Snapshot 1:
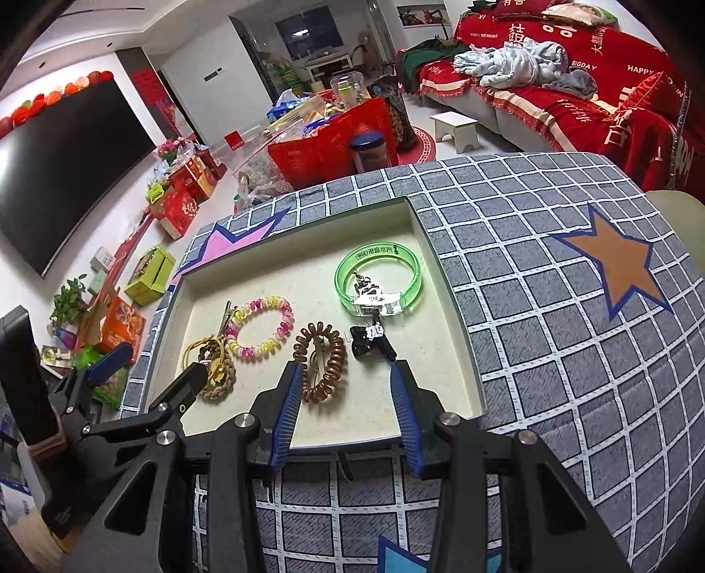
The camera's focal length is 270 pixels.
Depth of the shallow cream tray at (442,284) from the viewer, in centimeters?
19.2
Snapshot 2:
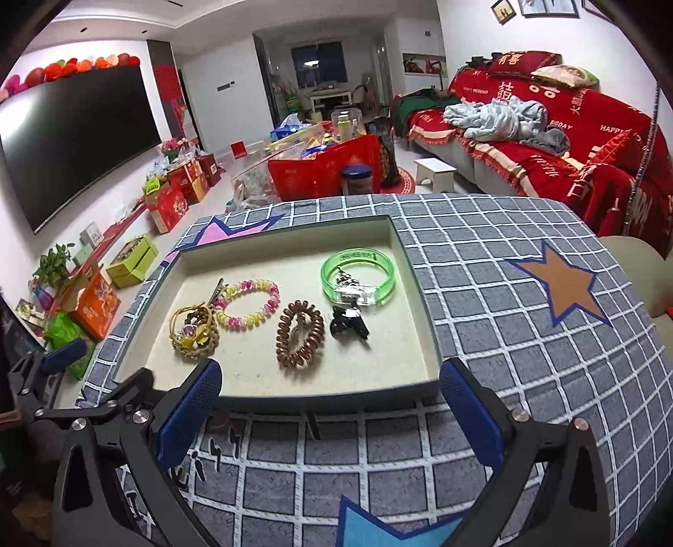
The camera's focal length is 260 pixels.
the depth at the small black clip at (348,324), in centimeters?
21.6
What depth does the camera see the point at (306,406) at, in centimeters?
16.4
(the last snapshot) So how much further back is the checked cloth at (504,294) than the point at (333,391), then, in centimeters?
3.8
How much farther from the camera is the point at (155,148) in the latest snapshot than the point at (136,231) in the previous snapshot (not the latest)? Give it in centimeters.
56.2
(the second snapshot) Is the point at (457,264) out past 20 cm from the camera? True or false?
true
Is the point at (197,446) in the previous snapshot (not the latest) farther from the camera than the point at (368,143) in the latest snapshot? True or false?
false
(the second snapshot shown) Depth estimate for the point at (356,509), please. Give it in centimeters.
12.0
